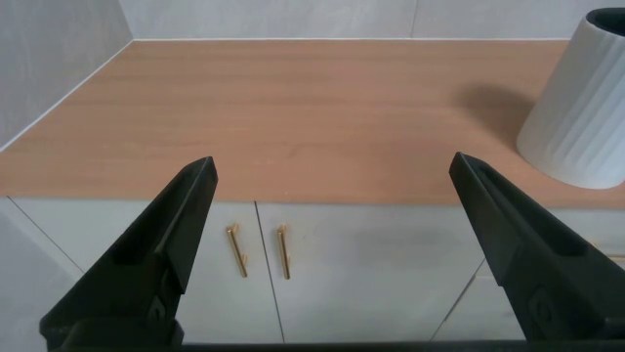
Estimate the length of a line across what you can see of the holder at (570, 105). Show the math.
True size ≈ 19.6 cm
Opposite edges: (570, 39), (570, 184)
Size in pixels = 184 - 39 = 145 px
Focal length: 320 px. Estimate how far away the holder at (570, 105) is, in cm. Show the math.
Depth = focal length * true size / size in pixels = 320 * 19.6 / 145 = 43.3 cm
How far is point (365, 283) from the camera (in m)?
0.665
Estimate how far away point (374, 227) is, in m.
0.502
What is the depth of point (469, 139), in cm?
53.5
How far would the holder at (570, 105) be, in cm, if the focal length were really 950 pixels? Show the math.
Depth = focal length * true size / size in pixels = 950 * 19.6 / 145 = 128.4 cm
